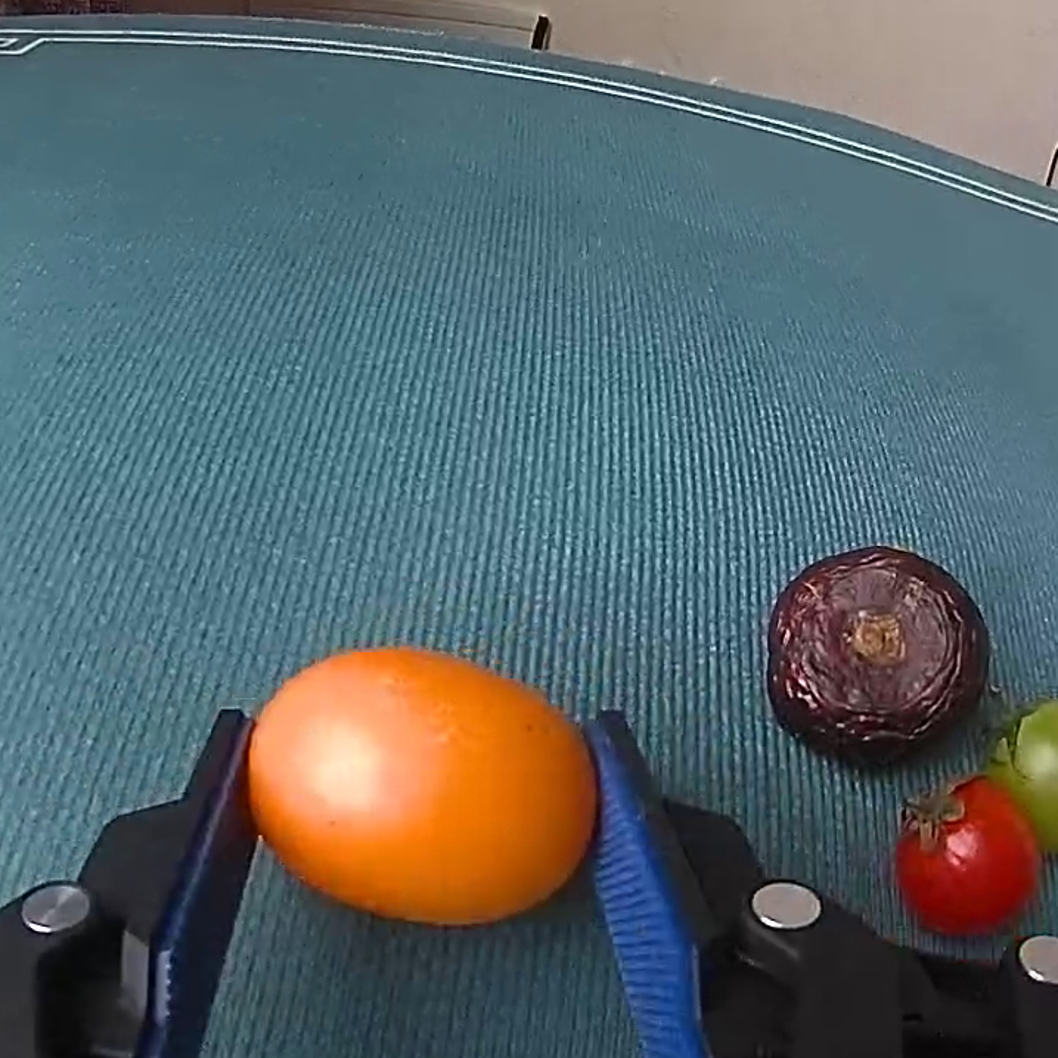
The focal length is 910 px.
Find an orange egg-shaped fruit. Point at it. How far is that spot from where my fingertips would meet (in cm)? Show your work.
Where the fingertips would meet: at (411, 746), depth ≈ 13.1 cm
Orange egg-shaped fruit: at (424, 787), depth ≈ 9.7 cm
Forward = object depth - fingertip depth = 9.7 - 13.1 = -3.4 cm
Right of the fingertips ≈ 0.1 cm
Down from the fingertips ≈ -0.4 cm
Distance = √(forward² + right² + down²) = √((-3.4)² + 0.1² + (-0.4)²) = 3.4 cm
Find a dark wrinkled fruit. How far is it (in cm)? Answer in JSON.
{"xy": [878, 651], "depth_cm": 14.0}
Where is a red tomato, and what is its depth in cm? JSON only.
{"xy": [967, 855], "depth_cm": 11.7}
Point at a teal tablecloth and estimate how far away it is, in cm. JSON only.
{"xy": [127, 427], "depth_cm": 17.9}
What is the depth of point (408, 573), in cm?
16.5
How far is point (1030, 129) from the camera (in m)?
1.166
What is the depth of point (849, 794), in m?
0.145
